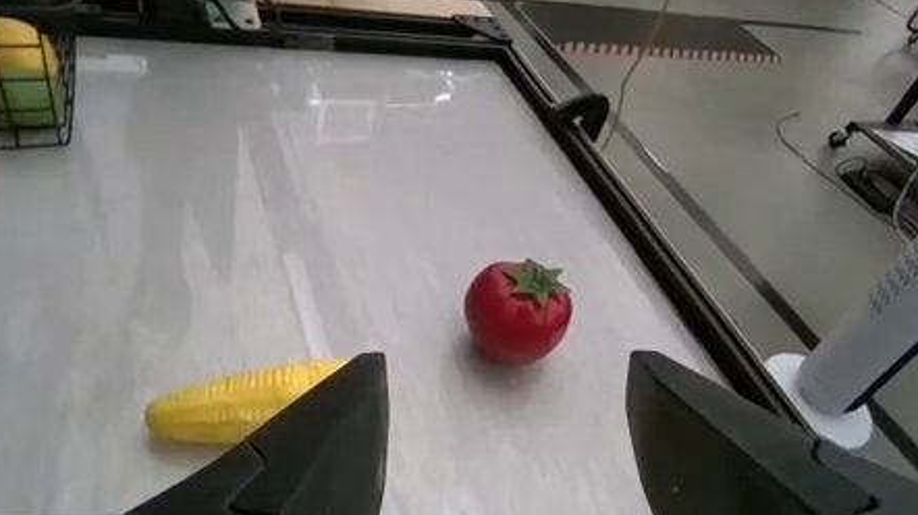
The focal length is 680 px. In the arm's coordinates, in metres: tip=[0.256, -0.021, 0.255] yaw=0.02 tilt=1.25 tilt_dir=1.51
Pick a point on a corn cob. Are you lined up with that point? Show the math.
Corn cob: pixel (241, 401)
Spot straight below the gripper: below the image
Gap right in the image ≈ -0.074 m
Gap up in the image ≈ 0.156 m
Image right, in the arm's axes = (cos(yaw), sin(yaw)) = (cos(0.02), sin(0.02)) = (1.000, 0.020)
Image up, in the arm's axes = (-sin(yaw), cos(yaw)) = (-0.020, 1.000)
Move = gap right × image right + gap up × image up = -0.074 × (1.000, 0.020) + 0.156 × (-0.020, 1.000) = (-0.077, 0.155) m
Target = tip + move = (0.256, -0.021) + (-0.077, 0.155) = (0.179, 0.134) m
Length of the move = √((-0.077)² + 0.155²) = 0.173 m
Lined up (within 0.02 m)? 0.173 ≥ 0.02, so no
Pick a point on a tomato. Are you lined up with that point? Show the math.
Tomato: pixel (520, 308)
Spot straight below the gripper: below the image
Gap right in the image ≈ 0.080 m
Gap up in the image ≈ 0.242 m
Image right, in the arm's axes = (cos(yaw), sin(yaw)) = (cos(0.02), sin(0.02)) = (1.000, 0.020)
Image up, in the arm's axes = (-sin(yaw), cos(yaw)) = (-0.020, 1.000)
Move = gap right × image right + gap up × image up = 0.080 × (1.000, 0.020) + 0.242 × (-0.020, 1.000) = (0.075, 0.244) m
Target = tip + move = (0.256, -0.021) + (0.075, 0.244) = (0.331, 0.223) m
Length of the move = √(0.075² + 0.244²) = 0.255 m
Lined up (within 0.02 m)? 0.255 ≥ 0.02, so no
